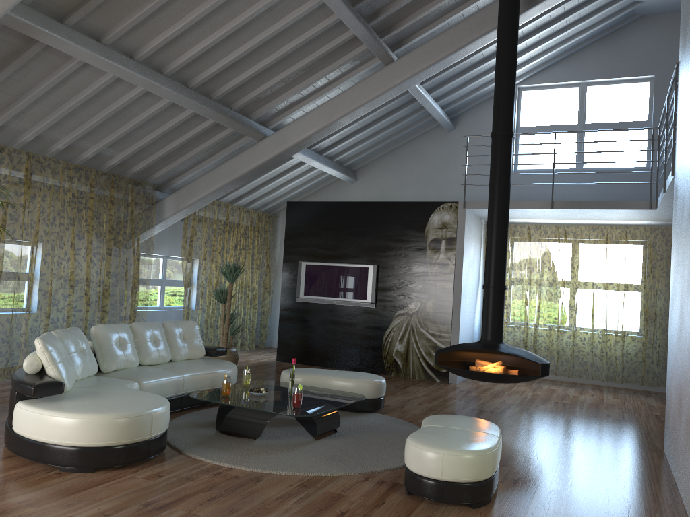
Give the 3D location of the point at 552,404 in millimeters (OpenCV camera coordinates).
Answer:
(2522, 1784, 7273)

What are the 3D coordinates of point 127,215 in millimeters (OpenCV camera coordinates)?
(-4734, -947, 13017)

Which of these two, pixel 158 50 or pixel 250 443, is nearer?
pixel 250 443

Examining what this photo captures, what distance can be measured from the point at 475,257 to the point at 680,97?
4.40 metres

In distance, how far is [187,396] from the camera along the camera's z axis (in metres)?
5.69

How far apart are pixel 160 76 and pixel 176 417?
138 inches

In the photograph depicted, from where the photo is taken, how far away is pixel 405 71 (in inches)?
290

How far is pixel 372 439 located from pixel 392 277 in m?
4.17

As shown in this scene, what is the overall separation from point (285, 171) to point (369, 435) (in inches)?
236

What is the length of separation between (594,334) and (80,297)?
11.2 metres

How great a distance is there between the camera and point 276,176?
10221 millimetres

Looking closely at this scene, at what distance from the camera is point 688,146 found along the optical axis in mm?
4523

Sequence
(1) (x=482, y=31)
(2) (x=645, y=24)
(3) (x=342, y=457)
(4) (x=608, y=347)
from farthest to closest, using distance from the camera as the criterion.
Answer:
(4) (x=608, y=347), (2) (x=645, y=24), (1) (x=482, y=31), (3) (x=342, y=457)

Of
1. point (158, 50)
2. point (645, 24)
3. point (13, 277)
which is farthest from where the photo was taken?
point (13, 277)

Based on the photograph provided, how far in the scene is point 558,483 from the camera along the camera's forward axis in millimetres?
4190

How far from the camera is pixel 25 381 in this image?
13.3 ft

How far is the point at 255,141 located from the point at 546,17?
14.7 ft

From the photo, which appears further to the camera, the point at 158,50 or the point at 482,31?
the point at 482,31

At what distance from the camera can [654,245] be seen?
534 inches

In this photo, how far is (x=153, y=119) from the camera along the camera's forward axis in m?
7.25

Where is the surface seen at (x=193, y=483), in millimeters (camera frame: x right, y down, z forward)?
(-944, 1406, 3727)

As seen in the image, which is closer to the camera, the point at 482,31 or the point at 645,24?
the point at 482,31

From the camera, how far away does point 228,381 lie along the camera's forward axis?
496 centimetres
